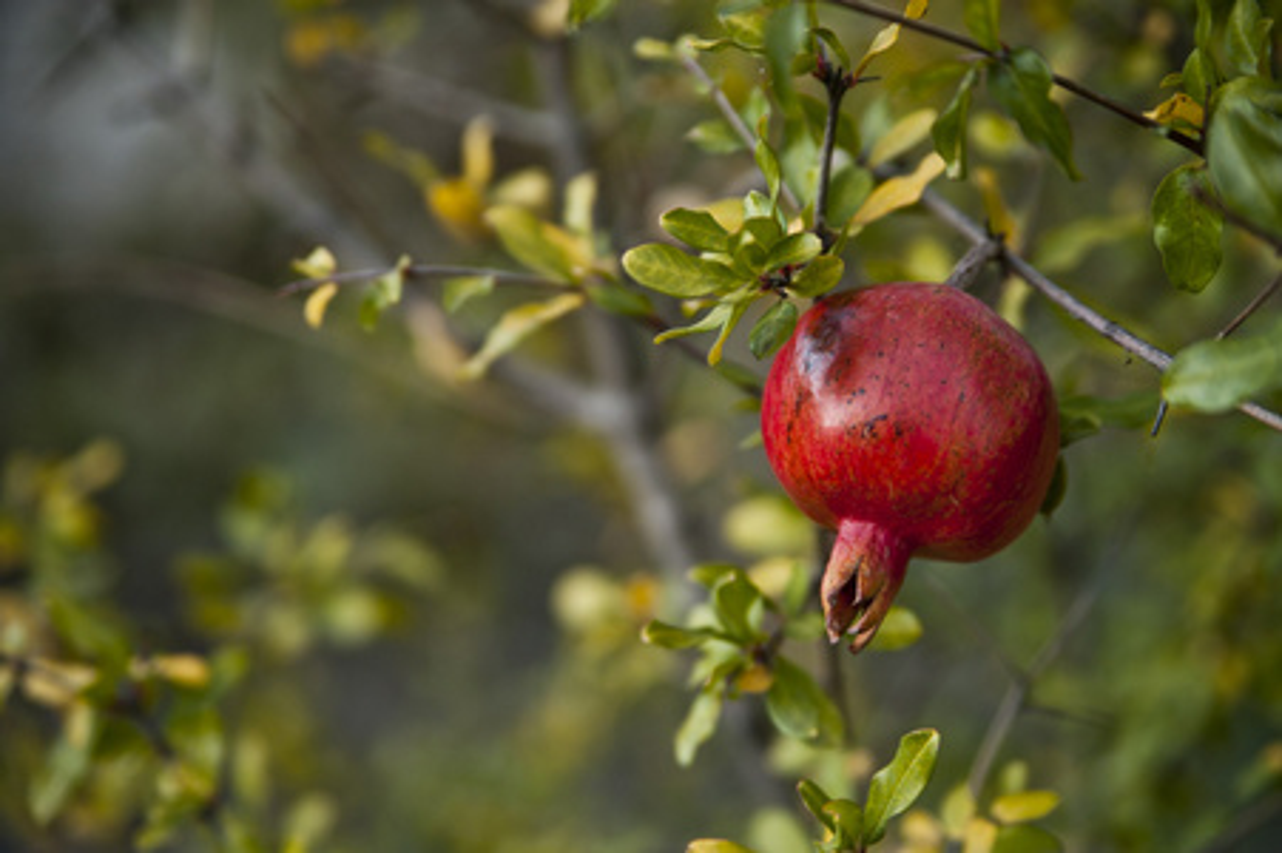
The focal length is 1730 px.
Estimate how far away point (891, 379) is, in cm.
44.5
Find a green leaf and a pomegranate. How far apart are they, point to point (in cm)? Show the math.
Green leaf: at (1186, 228), depth ≈ 47.5 cm
Pomegranate: at (908, 436), depth ≈ 44.3 cm
Offset in the image plane ≈ 9.9 cm
Depth offset = 47.5 − 44.3 = 3.2 cm
Total distance = √(offset in the image plane² + depth offset²) = √(9.9² + 3.2²) = 10.4 cm
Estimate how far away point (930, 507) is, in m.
0.45
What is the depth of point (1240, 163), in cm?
40.3
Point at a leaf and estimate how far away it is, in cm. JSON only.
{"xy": [518, 331], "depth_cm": 59.0}
